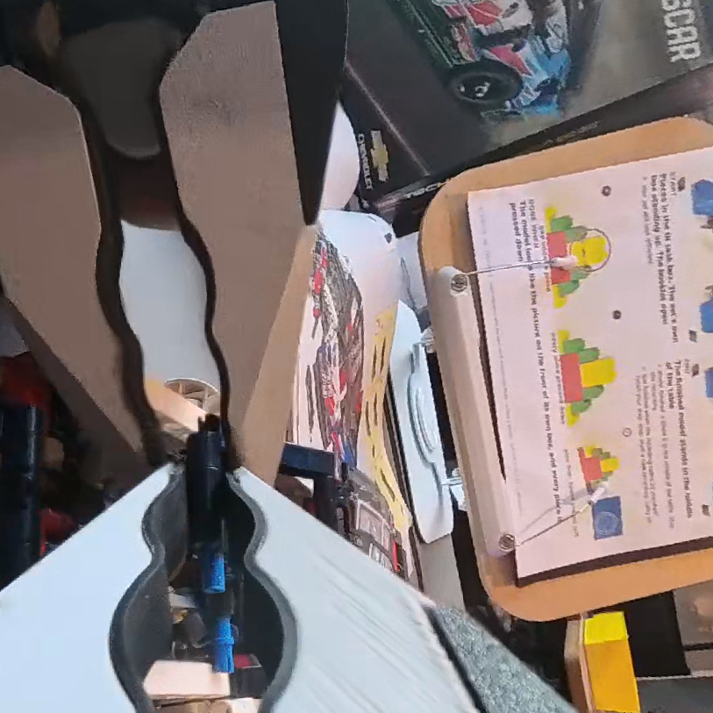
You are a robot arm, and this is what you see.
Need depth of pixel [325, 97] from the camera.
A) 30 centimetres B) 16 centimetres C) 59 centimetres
B)
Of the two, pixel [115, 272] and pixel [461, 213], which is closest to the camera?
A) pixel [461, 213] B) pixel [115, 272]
B)
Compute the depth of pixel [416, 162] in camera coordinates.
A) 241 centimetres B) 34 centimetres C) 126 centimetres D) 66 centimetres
D)
